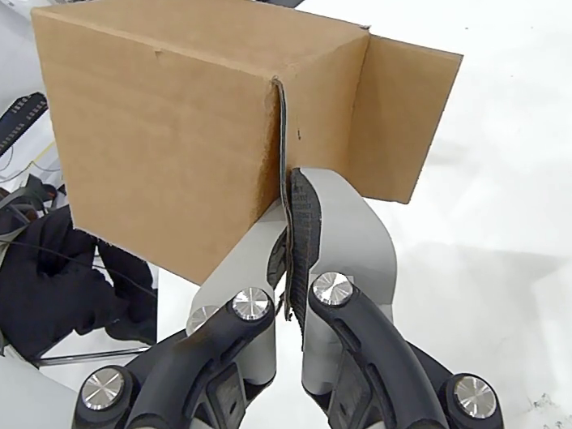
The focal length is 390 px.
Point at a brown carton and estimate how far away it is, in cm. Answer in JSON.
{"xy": [161, 87], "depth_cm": 11.1}
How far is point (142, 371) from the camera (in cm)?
7.6
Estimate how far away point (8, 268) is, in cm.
95.1
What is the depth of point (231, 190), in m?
0.118
